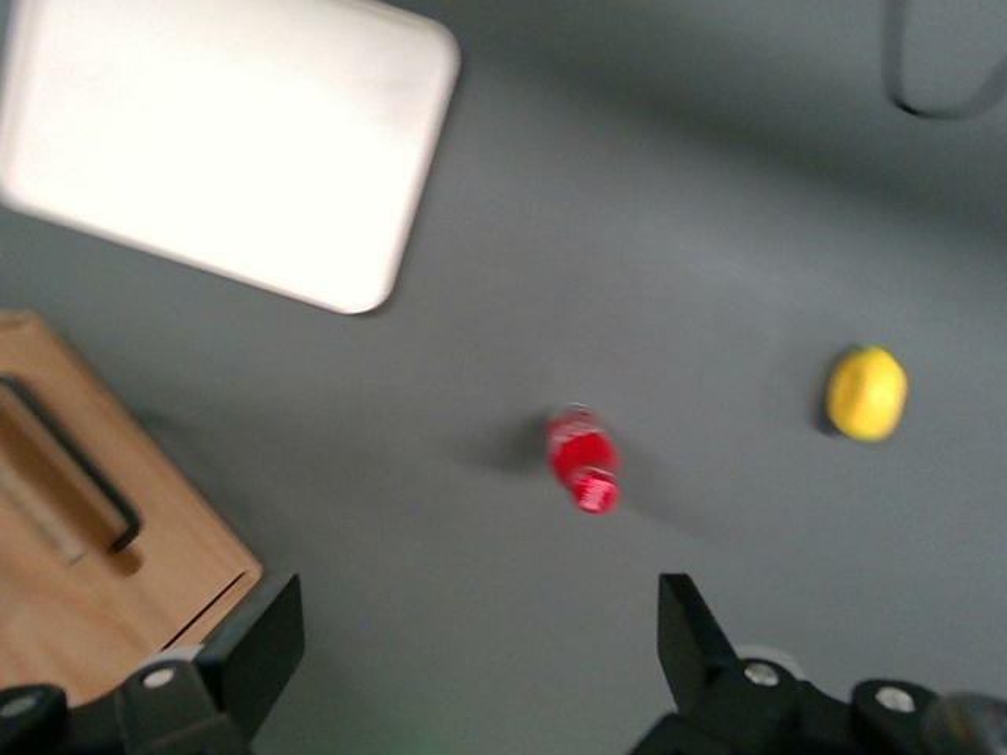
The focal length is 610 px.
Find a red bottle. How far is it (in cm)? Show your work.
Position in the image: (578, 447)
Edges: (558, 477), (611, 444)
Size in pixels = √((611 - 558)² + (477 - 444)²) = 62 px
Real size ≈ 5.0 cm
Depth = focal length × real size / size in pixels = 610 × 5.0 / 62 = 49.2 cm
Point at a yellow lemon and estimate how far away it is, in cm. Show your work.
Position in the image: (866, 397)
Edges: (852, 438), (881, 350)
Size in pixels = √((881 - 852)² + (438 - 350)²) = 93 px
Real size ≈ 8.5 cm
Depth = focal length × real size / size in pixels = 610 × 8.5 / 93 = 55.8 cm
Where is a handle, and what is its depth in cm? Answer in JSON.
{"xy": [11, 389], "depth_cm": 46.2}
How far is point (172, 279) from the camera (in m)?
0.575
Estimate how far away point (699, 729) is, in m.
0.078
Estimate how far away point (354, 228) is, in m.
0.565
